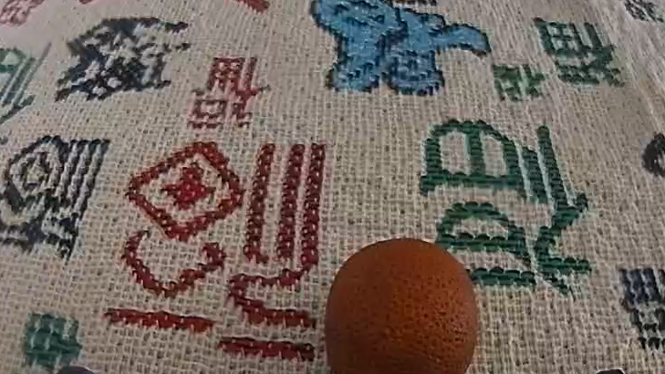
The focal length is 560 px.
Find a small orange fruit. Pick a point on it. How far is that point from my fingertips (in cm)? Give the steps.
Where the fingertips would meet: pixel (339, 363), depth ≈ 13.1 cm
Small orange fruit: pixel (400, 322), depth ≈ 9.5 cm
Ahead = object depth − fingertip depth = 9.5 − 13.1 = -3.6 cm
Right of the fingertips ≈ 1.0 cm
Down from the fingertips ≈ -1.7 cm
Distance = √(ahead² + right² + down²) = √((-3.6)² + 1.0² + (-1.7)²) = 4.1 cm
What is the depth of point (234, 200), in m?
0.142
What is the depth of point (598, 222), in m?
0.138
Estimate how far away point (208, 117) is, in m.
0.160
